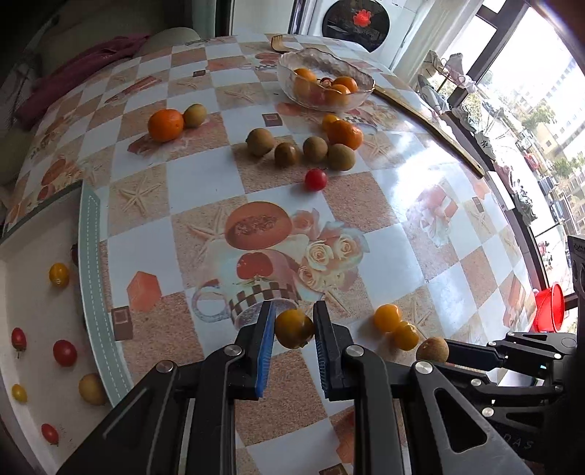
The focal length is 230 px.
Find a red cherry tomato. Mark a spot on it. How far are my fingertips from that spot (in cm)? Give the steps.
Where the fingertips would meet: at (294, 308), depth: about 13.1 cm
Red cherry tomato: at (315, 178), depth: about 18.5 cm
Forward = object depth - fingertip depth = 18.5 - 13.1 = 5.4 cm
Right of the fingertips: about 1.8 cm
Down from the fingertips: about -9.5 cm
Distance = sqrt(forward^2 + right^2 + down^2) = sqrt(5.4^2 + 1.8^2 + (-9.5)^2) = 11.1 cm
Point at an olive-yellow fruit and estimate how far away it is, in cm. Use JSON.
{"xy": [315, 147], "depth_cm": 19.2}
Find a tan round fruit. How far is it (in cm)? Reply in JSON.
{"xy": [260, 140], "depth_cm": 18.3}
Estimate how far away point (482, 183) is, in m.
0.274
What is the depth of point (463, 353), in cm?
12.1
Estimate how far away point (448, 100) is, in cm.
115.4
